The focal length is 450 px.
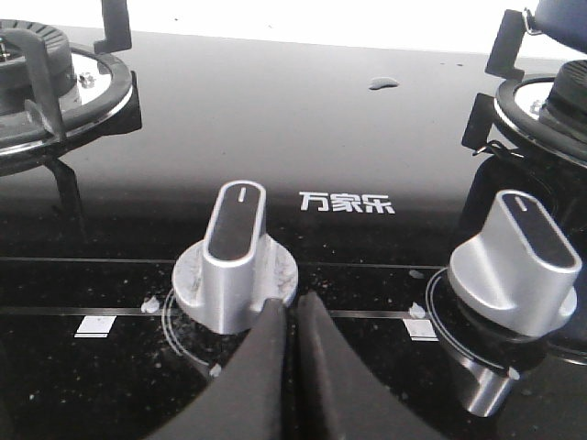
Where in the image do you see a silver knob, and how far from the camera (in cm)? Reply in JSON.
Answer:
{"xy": [234, 257], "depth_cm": 13.7}

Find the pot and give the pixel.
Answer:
(561, 14)

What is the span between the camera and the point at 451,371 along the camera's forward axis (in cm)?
15.6

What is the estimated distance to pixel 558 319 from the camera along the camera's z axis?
0.492 ft

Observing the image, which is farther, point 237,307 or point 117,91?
point 117,91

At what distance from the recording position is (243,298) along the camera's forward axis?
0.466 feet

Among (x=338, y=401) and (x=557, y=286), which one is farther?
(x=557, y=286)

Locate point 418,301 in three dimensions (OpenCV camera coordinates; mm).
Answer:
(50, 40, 182)

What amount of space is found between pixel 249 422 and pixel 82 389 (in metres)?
0.105

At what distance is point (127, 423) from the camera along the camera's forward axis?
5.34 inches

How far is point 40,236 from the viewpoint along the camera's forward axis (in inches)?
7.96

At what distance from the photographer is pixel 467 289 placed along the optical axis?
0.519 ft

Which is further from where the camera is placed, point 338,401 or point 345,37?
point 345,37

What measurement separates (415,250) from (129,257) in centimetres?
12.7

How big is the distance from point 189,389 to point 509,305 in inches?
4.20

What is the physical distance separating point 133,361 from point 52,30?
0.262m

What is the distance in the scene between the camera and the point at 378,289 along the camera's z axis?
187mm

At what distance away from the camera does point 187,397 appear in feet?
0.469

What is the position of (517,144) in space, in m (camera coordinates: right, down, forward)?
(0.149, -0.038, 0.304)
